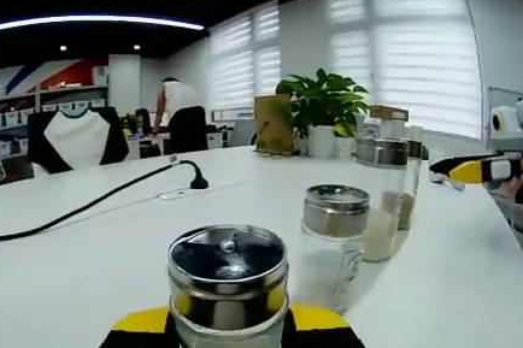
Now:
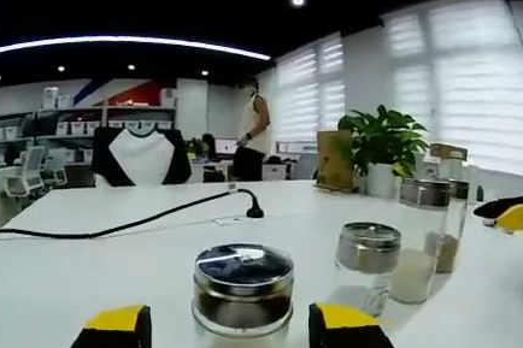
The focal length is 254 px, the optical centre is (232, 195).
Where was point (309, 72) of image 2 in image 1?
[243, 40]
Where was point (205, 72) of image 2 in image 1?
[137, 47]
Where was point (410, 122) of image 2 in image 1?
[351, 84]
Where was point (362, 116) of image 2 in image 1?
[300, 80]
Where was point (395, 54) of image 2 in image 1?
[335, 21]
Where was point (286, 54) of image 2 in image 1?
[220, 23]
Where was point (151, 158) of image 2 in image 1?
[86, 139]
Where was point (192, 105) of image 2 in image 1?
[124, 80]
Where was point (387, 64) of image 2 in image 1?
[326, 30]
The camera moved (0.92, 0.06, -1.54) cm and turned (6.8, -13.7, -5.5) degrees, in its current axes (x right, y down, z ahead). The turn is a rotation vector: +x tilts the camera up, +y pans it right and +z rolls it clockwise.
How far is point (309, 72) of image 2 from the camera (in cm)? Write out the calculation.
Match in image 1: (243, 40)
Lens distortion: too large to triangulate
Depth ≈ 338.9 cm
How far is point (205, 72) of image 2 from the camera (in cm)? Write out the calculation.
Match in image 1: (137, 47)
Lens distortion: too large to triangulate
Depth ≈ 493.4 cm
